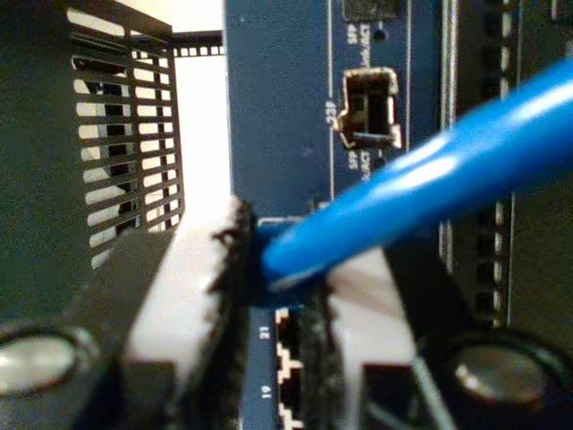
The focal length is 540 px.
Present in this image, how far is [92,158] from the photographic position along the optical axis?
35.7cm

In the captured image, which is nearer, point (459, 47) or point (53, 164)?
point (459, 47)

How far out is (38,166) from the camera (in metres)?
0.30

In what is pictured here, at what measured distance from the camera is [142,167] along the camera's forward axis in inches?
17.55

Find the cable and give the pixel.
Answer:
(422, 193)

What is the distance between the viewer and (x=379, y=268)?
82 mm

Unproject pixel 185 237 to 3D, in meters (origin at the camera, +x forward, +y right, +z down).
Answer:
(0.088, -0.017, 0.004)

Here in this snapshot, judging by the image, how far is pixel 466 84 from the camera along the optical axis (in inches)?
4.01

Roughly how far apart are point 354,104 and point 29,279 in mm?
246

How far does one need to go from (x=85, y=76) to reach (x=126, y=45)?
0.244ft

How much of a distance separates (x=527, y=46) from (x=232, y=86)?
58mm

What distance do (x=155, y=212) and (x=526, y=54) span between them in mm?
401

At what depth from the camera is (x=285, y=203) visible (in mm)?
119

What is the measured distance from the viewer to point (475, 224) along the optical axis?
0.353ft

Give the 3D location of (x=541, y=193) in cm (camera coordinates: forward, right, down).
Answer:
(10.4, 4.7, -0.4)

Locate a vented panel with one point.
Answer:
(125, 152)

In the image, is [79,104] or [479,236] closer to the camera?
[479,236]

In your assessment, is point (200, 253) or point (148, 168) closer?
point (200, 253)

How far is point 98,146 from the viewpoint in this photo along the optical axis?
36.5 cm
